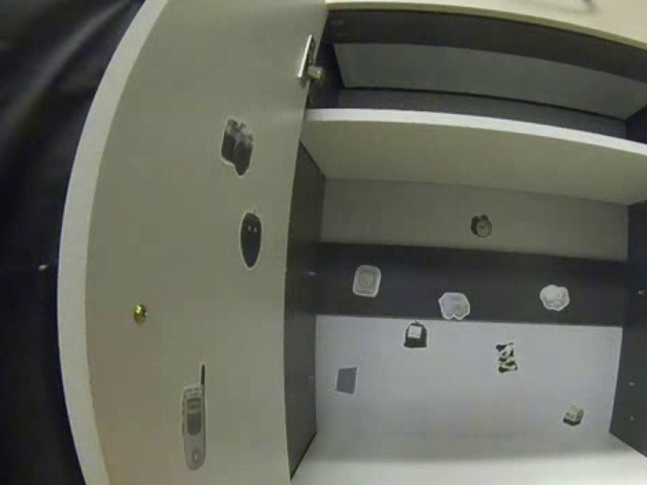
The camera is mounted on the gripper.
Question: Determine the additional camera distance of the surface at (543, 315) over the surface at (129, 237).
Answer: 16.3 inches

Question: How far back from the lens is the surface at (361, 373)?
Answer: 24.4 inches

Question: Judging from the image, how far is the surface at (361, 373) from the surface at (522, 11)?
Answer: 22.9 inches

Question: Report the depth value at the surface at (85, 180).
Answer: 5.3 inches

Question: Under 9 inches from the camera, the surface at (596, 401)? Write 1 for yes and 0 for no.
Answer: 0

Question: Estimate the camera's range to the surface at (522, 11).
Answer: 15.0 inches

